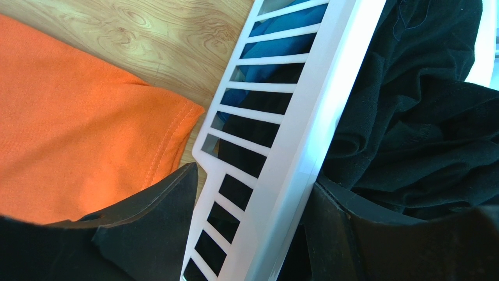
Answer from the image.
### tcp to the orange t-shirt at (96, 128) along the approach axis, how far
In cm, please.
4.2 cm.

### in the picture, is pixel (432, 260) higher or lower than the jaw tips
Lower.

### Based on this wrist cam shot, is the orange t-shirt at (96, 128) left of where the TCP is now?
Yes.

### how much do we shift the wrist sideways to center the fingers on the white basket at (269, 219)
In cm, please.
1.1 cm right.

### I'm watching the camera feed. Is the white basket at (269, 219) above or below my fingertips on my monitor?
Below.

